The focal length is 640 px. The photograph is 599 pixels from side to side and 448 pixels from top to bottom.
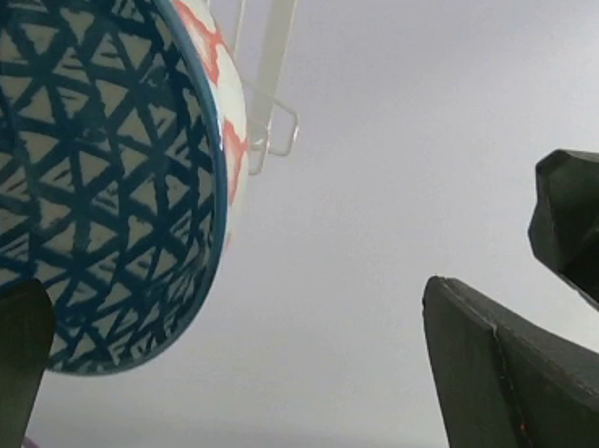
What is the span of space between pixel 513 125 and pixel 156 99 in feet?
1.865

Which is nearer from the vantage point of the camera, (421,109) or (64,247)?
(64,247)

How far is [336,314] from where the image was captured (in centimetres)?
71.3

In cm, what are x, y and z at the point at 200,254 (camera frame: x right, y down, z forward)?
(-2.1, 0.6, 13.7)

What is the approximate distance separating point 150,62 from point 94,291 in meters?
0.062

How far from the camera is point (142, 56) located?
0.164 metres

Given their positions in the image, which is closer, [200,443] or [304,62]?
[304,62]

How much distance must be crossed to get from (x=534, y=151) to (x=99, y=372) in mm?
625

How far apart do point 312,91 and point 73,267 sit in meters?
0.451

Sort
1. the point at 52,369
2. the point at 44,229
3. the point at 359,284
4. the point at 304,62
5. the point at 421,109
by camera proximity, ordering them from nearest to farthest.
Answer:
1. the point at 52,369
2. the point at 44,229
3. the point at 304,62
4. the point at 421,109
5. the point at 359,284

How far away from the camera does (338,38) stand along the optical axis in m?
0.582

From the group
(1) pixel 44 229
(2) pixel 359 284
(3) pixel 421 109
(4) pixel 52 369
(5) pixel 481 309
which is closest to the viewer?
(5) pixel 481 309

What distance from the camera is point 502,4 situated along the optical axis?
1.999ft

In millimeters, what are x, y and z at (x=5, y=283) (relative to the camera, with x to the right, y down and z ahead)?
(-82, 17, 174)

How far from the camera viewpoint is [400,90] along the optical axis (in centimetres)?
61.9

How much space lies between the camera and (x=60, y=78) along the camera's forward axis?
172mm

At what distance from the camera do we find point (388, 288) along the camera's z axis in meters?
0.716

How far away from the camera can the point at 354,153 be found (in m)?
0.635

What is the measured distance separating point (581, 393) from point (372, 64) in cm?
54.7

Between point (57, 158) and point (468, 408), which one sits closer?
point (468, 408)

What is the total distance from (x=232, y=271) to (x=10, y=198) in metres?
0.480

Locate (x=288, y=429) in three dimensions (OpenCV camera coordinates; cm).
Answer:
(-1.4, 24.6, 76.6)

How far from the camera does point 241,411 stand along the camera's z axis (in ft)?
2.416
